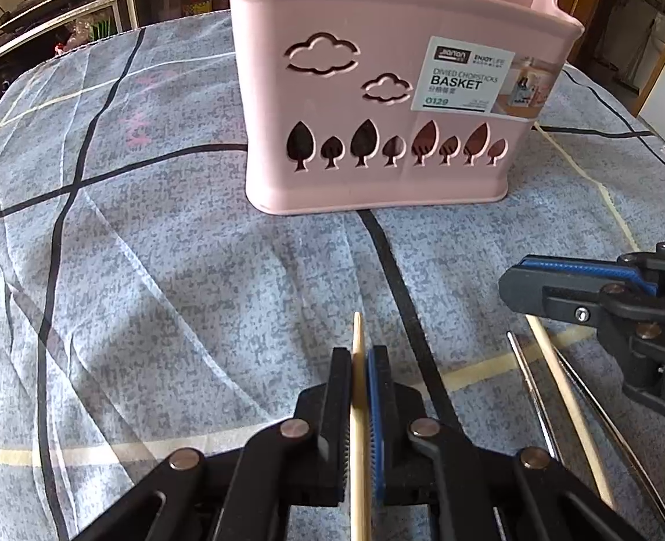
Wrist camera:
How far off is pixel (x=183, y=226) from pixel (x=211, y=120)? [inches] Round it.
Answer: 3 inches
camera to pixel (x=79, y=344) distance pls
[inches] Round it.
Answer: 5 inches
Between pixel (x=615, y=394) and pixel (x=416, y=182), how far is it? [inches] Round it.
Answer: 6 inches
Can you estimate how far pixel (x=583, y=239) is from pixel (x=79, y=344)? [inches] Round it.
Answer: 10 inches
Estimate how far from the lens pixel (x=416, y=182) is. [inches] Round it.
Answer: 7 inches
Which of pixel (x=615, y=394) or pixel (x=211, y=120) is the shorter distance from the camera?
Answer: pixel (x=615, y=394)
What depth does the camera see pixel (x=583, y=239) at? [inches] Round it.
Answer: 7 inches
